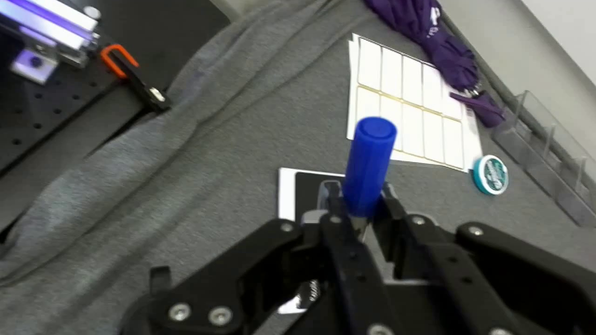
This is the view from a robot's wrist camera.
**Which of the spot at x=430, y=201 and the spot at x=56, y=239 is the camera farther from?**
The spot at x=430, y=201 is further.

**Any idea how far the marker located at x=370, y=163 is from the spot at x=568, y=104?**
About 0.803 meters apart.

**Which one's further back, the spot at x=308, y=284 or the marker located at x=370, y=163?**
The farther one is the spot at x=308, y=284.

**The spot at x=56, y=239 from the spot at x=430, y=201, distance?**
The distance is about 0.548 meters.

**Along the viewing direction, how far away is the spot at x=200, y=233?**
Roughly 0.431 meters.

